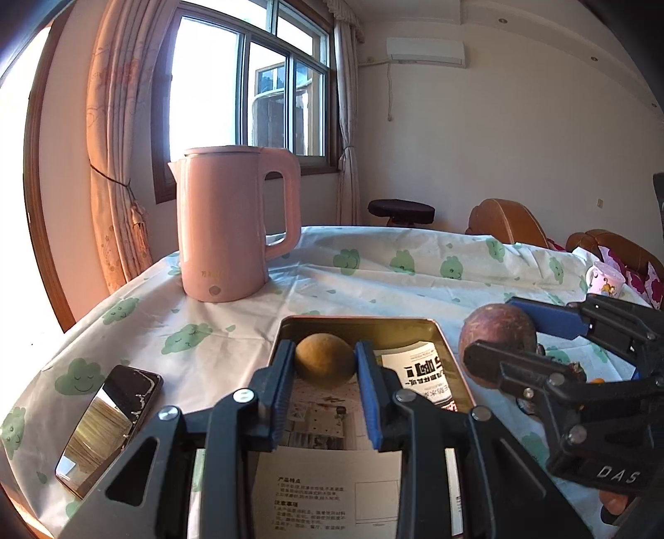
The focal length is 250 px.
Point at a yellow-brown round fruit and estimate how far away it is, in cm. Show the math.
Position in the image: (323, 358)
Endpoints: (325, 333), (325, 389)
Size in the image = 389 - 333 = 56 px
True size: about 2.5 cm
Depth = focal length * true size / size in the image = 250 * 2.5 / 56 = 11.2 cm
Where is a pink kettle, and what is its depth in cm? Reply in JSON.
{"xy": [224, 251], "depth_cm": 32.0}
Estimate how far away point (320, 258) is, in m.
0.42
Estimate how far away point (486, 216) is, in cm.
148.2
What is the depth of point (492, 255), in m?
0.41
